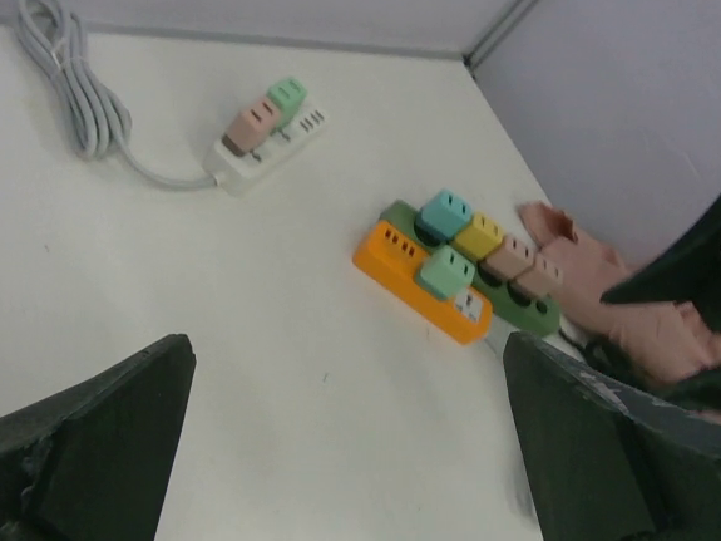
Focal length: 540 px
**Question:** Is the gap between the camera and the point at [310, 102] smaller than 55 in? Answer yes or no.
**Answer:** Yes

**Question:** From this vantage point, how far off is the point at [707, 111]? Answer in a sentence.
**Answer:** The point at [707, 111] appears at a camera distance of 28.4 in.

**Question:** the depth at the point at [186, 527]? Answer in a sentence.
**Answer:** From the viewpoint of this photo, the point at [186, 527] is 14.2 in away.

